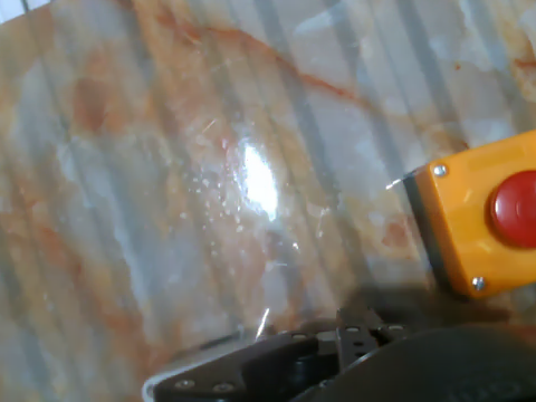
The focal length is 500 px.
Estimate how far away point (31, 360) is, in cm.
34.2
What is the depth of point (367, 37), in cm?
34.6
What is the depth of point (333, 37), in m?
0.347
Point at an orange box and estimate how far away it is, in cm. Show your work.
Position in the image: (498, 212)
Endpoints: (484, 146), (526, 284)
Size in the image = √((526 - 484)² + (284 - 146)²) = 144 px
True size ≈ 7.7 cm
Distance = focal length × true size / size in the image = 500 × 7.7 / 144 = 26.7 cm
